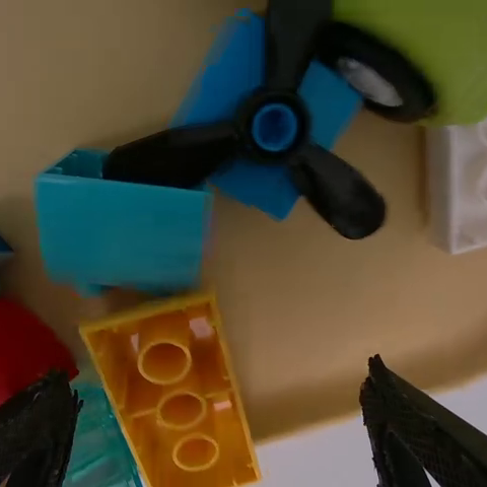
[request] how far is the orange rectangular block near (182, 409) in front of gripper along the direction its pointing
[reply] 7 mm
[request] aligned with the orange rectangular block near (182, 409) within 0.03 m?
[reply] yes
